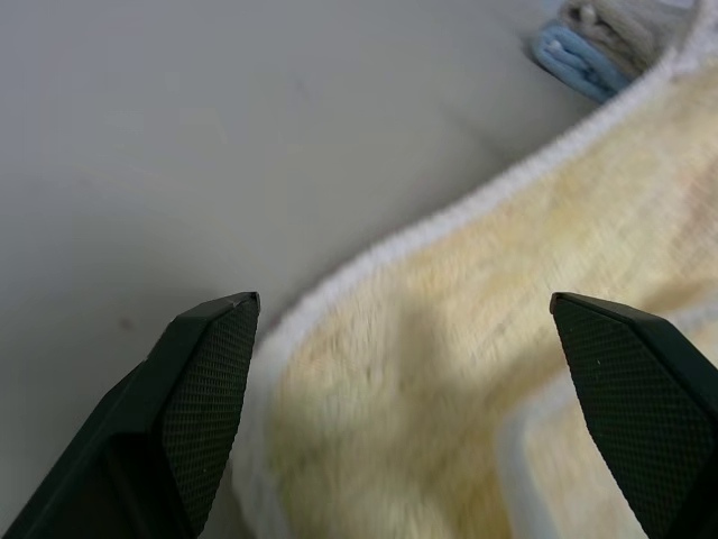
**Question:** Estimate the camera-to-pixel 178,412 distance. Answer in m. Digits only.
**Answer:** 0.063

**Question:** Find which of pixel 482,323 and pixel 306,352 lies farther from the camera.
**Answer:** pixel 482,323

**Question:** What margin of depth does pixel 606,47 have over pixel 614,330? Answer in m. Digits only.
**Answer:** 0.380

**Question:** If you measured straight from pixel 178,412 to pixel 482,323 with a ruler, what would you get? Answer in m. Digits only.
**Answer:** 0.108

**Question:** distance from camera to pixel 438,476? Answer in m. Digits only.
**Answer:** 0.118

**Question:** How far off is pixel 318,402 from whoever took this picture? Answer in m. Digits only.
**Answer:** 0.119

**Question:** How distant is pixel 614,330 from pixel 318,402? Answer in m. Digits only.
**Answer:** 0.073

